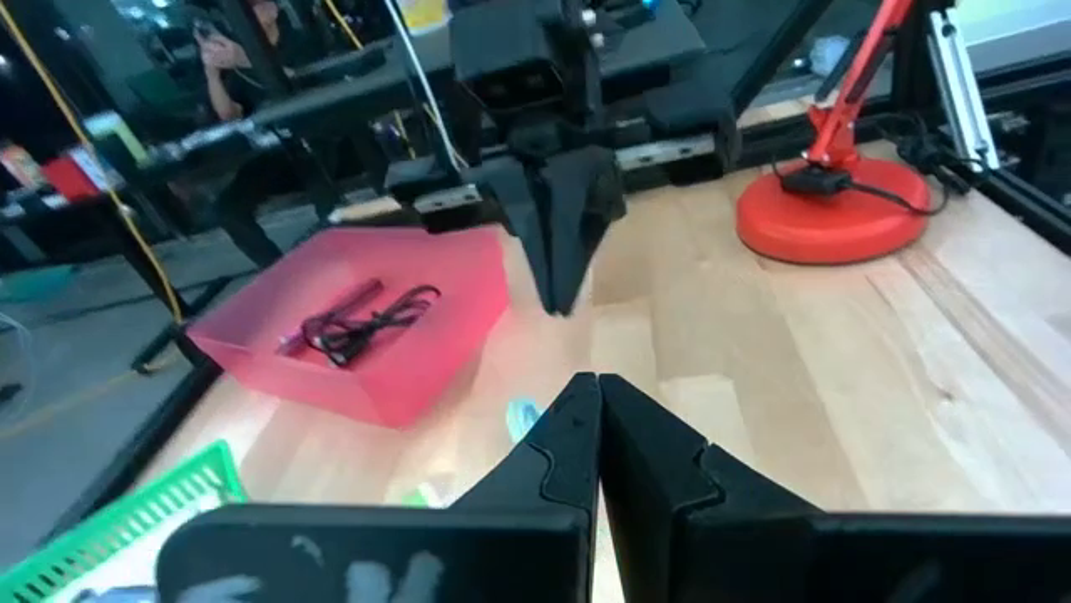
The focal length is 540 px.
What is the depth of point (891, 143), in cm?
52.9
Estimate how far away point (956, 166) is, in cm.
47.4
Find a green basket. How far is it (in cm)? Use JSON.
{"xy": [76, 553], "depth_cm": 32.8}
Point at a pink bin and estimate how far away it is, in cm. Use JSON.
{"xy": [389, 386], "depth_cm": 38.1}
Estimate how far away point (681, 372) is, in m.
0.375
